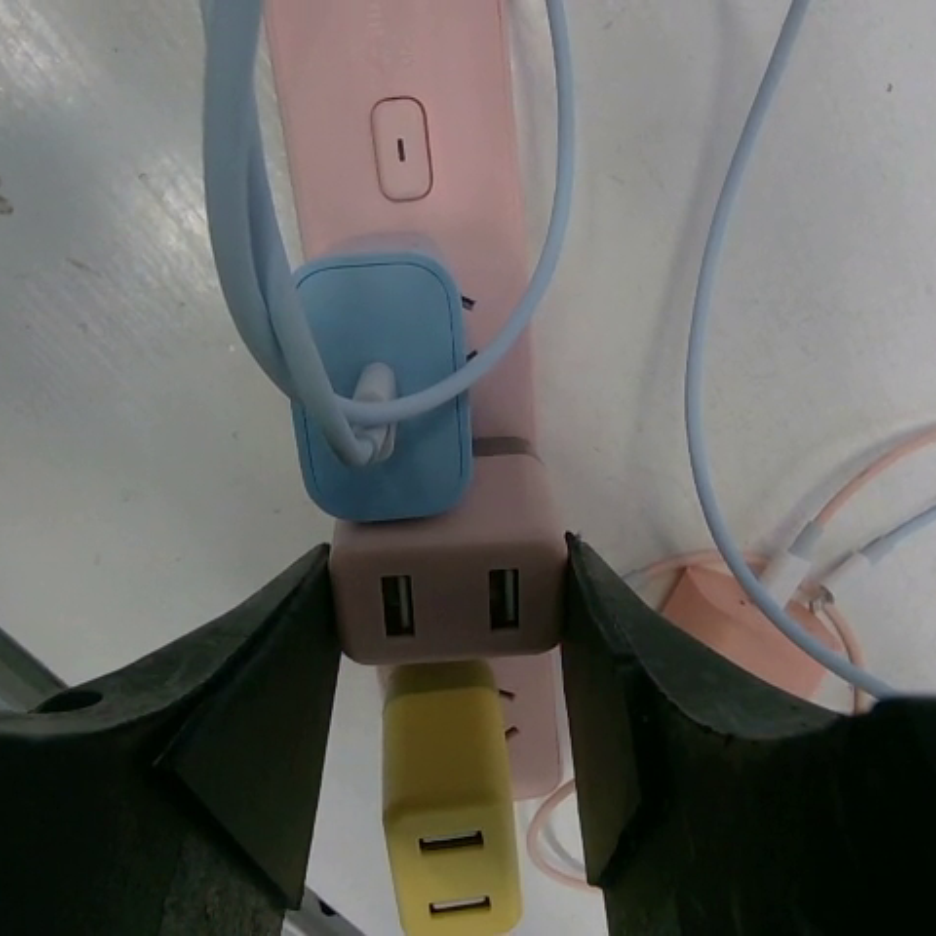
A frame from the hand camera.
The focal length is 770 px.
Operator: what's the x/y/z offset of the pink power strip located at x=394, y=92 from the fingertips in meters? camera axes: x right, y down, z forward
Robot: (-0.010, -0.088, -0.007)
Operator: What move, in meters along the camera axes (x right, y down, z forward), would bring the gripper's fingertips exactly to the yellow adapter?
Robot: (0.000, 0.054, -0.001)
